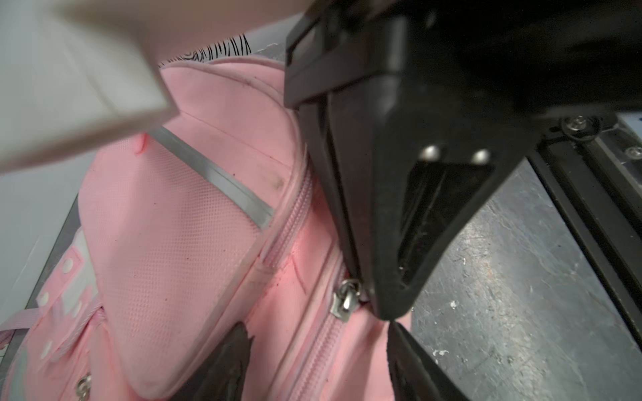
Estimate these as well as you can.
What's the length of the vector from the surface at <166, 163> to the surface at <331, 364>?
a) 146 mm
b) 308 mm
a) 146 mm
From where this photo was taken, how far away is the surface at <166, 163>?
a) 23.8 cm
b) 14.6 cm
b) 14.6 cm
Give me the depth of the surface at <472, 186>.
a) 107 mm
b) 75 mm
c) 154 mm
b) 75 mm
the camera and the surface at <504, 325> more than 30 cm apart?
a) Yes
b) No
b) No
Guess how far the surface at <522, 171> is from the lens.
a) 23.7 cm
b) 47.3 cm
a) 23.7 cm
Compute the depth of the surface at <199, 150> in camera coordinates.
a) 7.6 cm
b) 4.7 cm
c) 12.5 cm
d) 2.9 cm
c) 12.5 cm
